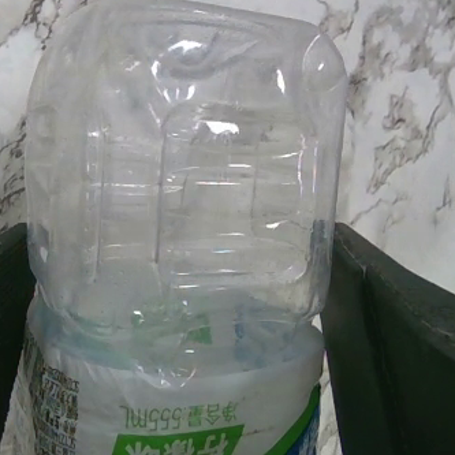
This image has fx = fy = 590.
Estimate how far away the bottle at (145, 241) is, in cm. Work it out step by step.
True size ≈ 6.3 cm
Endpoints: (29, 234), (328, 253)
Size in the image = √((328 - 29)² + (253 - 234)²) = 300 px
Distance = focal length × true size / size in the image = 590 × 6.3 / 300 = 12.4 cm
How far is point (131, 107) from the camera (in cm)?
12.0
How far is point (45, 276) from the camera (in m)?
0.115
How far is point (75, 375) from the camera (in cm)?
10.5
